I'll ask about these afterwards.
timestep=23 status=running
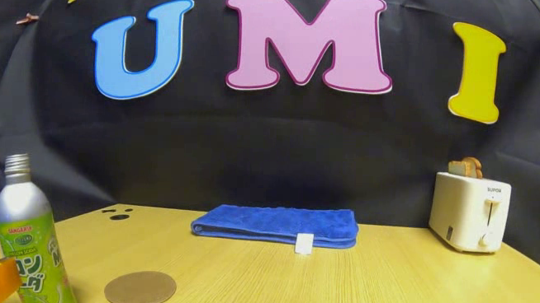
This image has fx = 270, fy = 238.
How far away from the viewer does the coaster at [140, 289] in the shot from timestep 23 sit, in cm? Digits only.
27.5
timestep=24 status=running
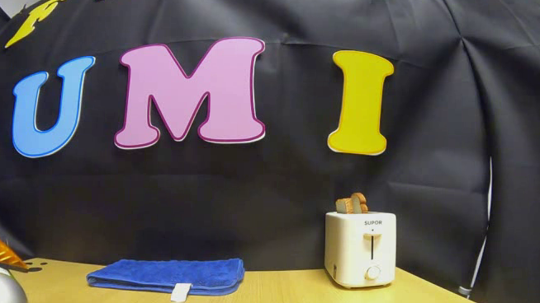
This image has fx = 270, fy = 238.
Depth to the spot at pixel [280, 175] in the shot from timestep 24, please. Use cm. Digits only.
67.0
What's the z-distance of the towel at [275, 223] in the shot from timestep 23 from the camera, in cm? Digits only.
59.4
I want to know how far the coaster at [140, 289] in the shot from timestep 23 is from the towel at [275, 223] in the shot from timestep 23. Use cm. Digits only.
37.1
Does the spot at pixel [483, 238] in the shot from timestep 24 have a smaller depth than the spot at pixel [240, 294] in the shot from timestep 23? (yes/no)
no
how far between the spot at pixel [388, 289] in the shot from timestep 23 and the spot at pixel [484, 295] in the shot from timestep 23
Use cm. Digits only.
16.2
